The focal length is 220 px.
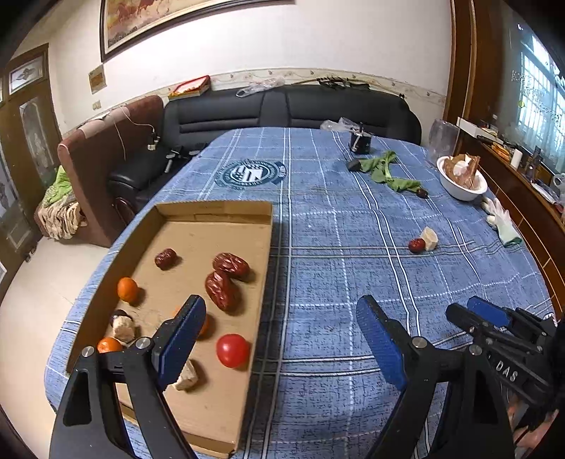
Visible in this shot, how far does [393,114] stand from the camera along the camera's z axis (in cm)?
107.3

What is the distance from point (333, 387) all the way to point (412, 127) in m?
1.490

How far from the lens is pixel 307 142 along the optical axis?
582mm

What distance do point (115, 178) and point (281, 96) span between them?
1.183 m

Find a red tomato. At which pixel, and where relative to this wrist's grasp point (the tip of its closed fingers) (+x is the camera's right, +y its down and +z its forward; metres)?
(232, 350), offset (-0.041, 0.061, 0.032)

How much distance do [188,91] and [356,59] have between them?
1.205 metres

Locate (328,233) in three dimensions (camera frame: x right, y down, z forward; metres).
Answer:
(0.068, -0.006, 0.312)

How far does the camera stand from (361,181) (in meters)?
0.414

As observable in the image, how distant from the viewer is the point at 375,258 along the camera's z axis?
0.903 feet

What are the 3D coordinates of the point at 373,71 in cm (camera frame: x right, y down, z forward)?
(63.6, -115.7, 108.1)

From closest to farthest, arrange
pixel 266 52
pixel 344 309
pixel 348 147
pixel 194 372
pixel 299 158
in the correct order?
1. pixel 194 372
2. pixel 344 309
3. pixel 299 158
4. pixel 348 147
5. pixel 266 52

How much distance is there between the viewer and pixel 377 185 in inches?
15.95

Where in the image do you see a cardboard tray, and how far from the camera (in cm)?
(212, 211), 31.7 cm

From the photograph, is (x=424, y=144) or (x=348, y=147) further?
(x=424, y=144)

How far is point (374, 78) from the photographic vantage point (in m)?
1.108

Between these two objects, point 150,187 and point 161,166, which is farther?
point 161,166

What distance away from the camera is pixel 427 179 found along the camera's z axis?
0.436m

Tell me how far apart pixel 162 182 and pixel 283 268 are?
119.7cm

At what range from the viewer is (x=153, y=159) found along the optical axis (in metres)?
1.199
